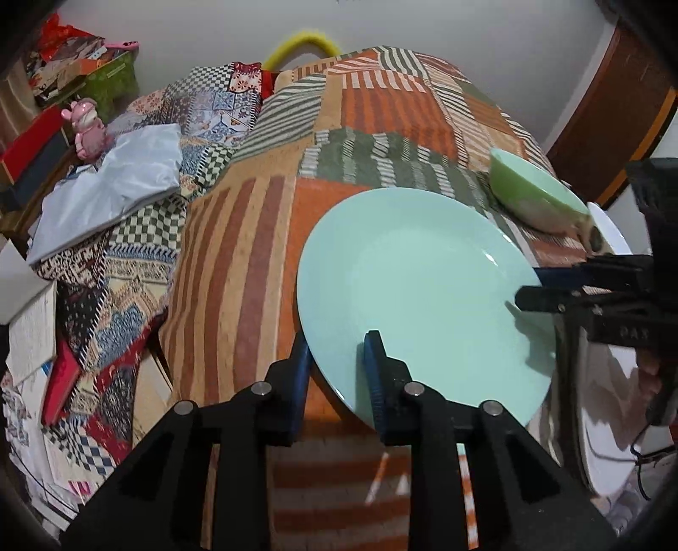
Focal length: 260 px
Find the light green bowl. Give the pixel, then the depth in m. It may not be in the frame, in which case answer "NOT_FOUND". (533,190), 0.19 meters
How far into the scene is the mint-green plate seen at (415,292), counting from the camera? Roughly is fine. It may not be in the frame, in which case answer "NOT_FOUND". The depth is 0.15 meters.
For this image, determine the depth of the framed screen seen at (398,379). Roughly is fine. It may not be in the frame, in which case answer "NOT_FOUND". NOT_FOUND
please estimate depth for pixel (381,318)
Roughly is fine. Depth: 0.14 meters.
